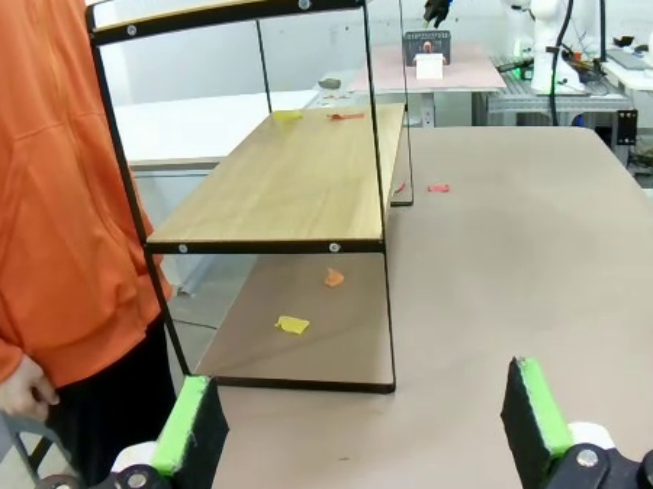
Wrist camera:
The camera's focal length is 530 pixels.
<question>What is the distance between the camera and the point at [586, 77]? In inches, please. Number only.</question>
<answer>80.4</answer>
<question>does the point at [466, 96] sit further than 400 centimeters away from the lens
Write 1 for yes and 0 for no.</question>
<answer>0</answer>
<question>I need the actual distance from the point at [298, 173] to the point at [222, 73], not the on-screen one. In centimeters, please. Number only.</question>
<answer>248.5</answer>
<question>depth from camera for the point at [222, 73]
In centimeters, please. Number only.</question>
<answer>278.5</answer>
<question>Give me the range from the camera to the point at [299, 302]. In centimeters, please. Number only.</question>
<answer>60.8</answer>
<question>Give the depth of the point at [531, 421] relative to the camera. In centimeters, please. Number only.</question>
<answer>10.9</answer>
